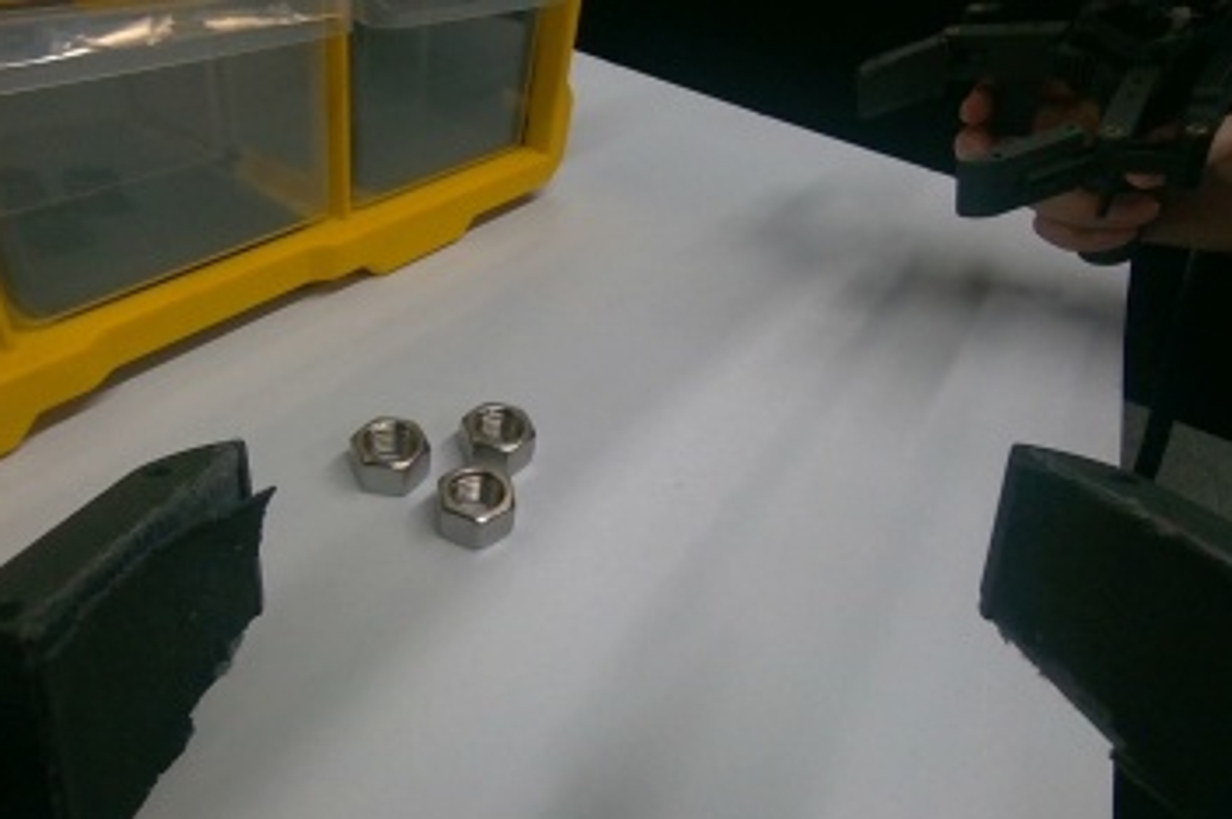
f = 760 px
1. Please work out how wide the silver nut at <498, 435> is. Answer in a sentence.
For the silver nut at <498, 435>, the width is 2.1 cm.
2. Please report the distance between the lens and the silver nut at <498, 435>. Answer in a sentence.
The silver nut at <498, 435> has a depth from the camera of 23.9 cm.
